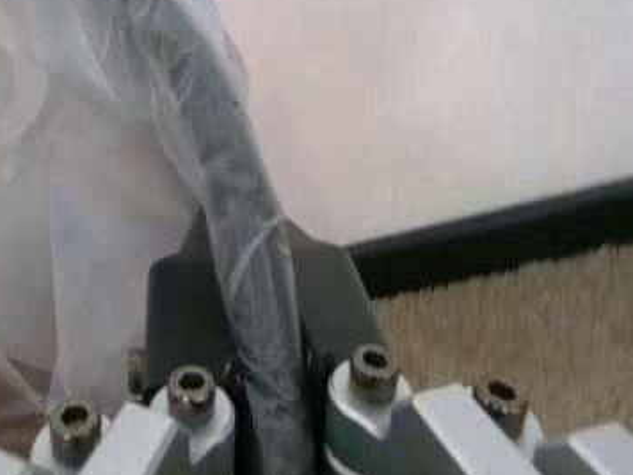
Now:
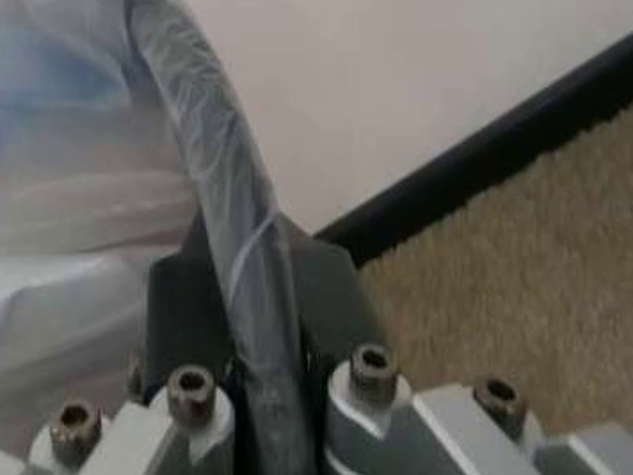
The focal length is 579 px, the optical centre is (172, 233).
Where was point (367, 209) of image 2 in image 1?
[417, 236]
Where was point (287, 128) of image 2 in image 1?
[364, 114]
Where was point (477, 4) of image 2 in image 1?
[594, 55]
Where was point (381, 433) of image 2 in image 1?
on the gripper
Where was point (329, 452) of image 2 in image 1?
on the gripper
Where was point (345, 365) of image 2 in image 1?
on the gripper
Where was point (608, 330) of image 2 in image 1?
out of view
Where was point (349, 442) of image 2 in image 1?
on the gripper
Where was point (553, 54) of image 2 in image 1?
out of view
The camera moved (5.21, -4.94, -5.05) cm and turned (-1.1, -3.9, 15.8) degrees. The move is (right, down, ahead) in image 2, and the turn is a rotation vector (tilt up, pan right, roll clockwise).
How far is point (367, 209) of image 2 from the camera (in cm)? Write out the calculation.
Same point in image 1: (417, 236)
Lens distortion: small
With the camera's turn undone = (417, 236) rotated by (1.1, 3.9, -15.8) degrees = (454, 150)
Parallax in x = 454 − 367 = 87 px
Pixels from centre = 454 − 172 = 282 px
Depth = (focal length × move right − pixels from centre × move ahead) ÷ parallax = (579 × 5.21 − 282 × (-5.05)) ÷ 87 = (3016.59 − (-1424.1)) ÷ 87 = 4440.69 ÷ 87 = 51.0 cm
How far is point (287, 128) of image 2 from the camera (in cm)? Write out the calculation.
Same point in image 1: (364, 114)
Lens distortion: small, but non-square pixels can throw off triangulation
Depth by eye ≈ 45.4 cm
